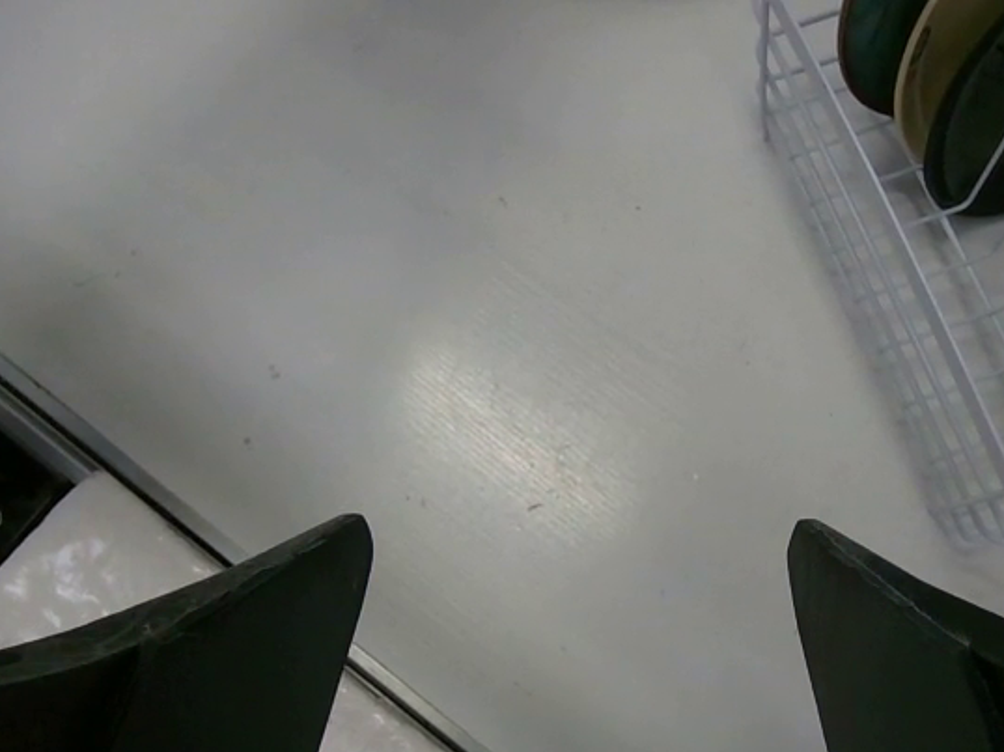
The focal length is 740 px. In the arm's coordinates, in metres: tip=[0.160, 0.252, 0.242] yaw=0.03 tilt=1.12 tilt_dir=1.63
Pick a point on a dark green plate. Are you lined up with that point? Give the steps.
Dark green plate: at (863, 55)
Going straight down, the gripper lands at: (627, 591)
Error right in the image ~ 0.115 m
Error up in the image ~ 0.240 m
Image right, in the arm's axes = (cos(yaw), sin(yaw)) = (cos(0.03), sin(0.03)) = (1.000, 0.030)
Image up, in the arm's axes = (-sin(yaw), cos(yaw)) = (-0.030, 1.000)
Move = error right * image right + error up * image up = 0.115 * (1.000, 0.030) + 0.240 * (-0.030, 1.000) = (0.108, 0.243) m
New position = tip + move = (0.160, 0.252) + (0.108, 0.243) = (0.268, 0.495) m
Distance to move = sqrt(0.108**2 + 0.243**2) = 0.266 m
Lined up (within 0.02 m)? 0.266 >= 0.02, so no
